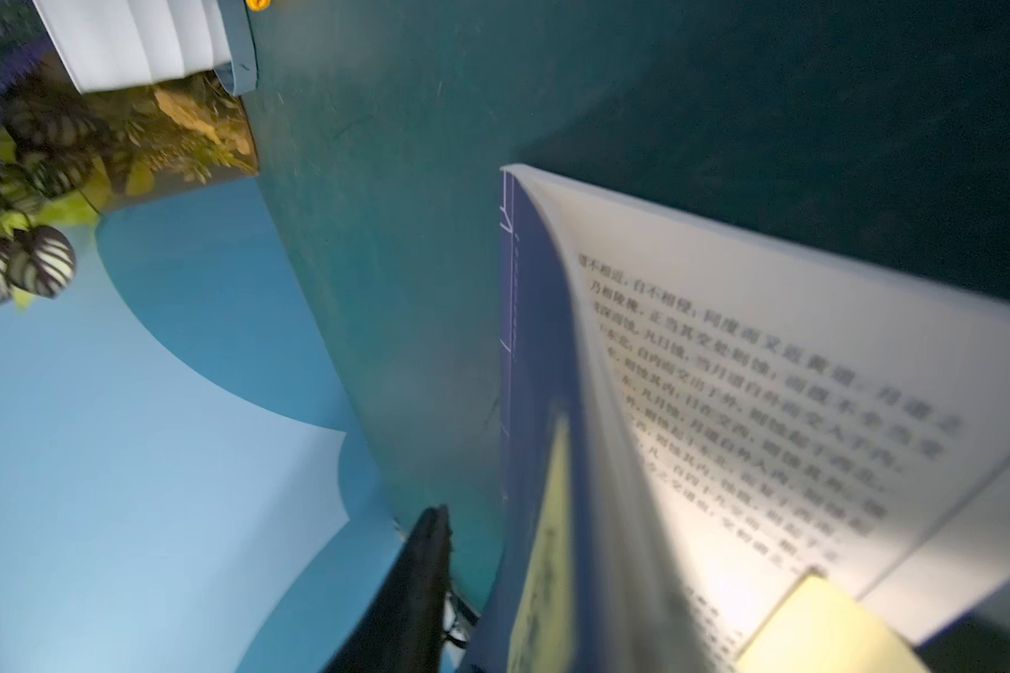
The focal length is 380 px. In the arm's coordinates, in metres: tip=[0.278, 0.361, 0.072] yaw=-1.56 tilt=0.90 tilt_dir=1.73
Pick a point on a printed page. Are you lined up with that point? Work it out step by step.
Printed page: at (823, 384)
Going straight down, the gripper lands at: (630, 420)
Offset right in the image ≈ 0.037 m
Offset up in the image ≈ 0.042 m
Image right, in the arm's axes = (cos(yaw), sin(yaw)) = (cos(-1.56), sin(-1.56)) = (0.011, -1.000)
Image up, in the arm's axes = (-sin(yaw), cos(yaw)) = (1.000, 0.011)
Move = offset right × image right + offset up × image up = 0.037 × (0.011, -1.000) + 0.042 × (1.000, 0.011) = (0.042, -0.037) m
Goal = tip + move = (0.278, 0.361) + (0.042, -0.037) = (0.320, 0.324) m
Distance to move = √(0.042² + (-0.037)²) = 0.056 m
Lined up (within 0.02 m)? 0.056 ≥ 0.02, so no
